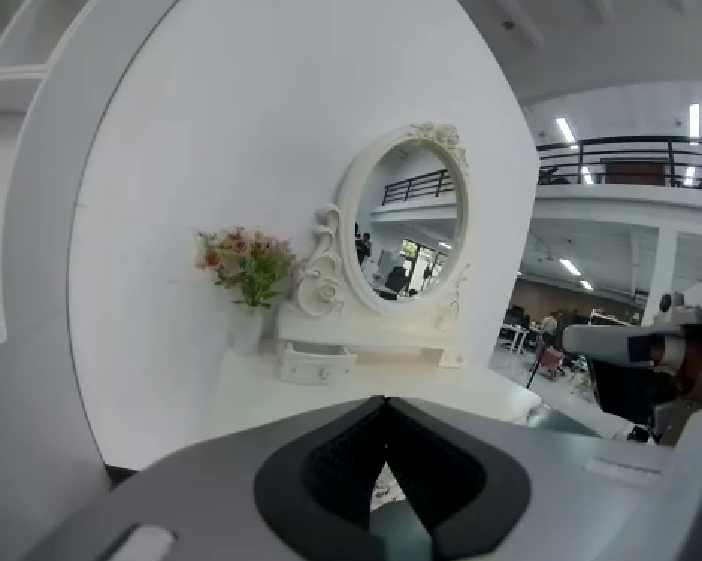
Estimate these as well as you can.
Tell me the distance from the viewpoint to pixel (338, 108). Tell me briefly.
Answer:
Depth: 0.593 m.
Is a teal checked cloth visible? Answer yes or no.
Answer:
no
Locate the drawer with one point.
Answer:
(317, 358)
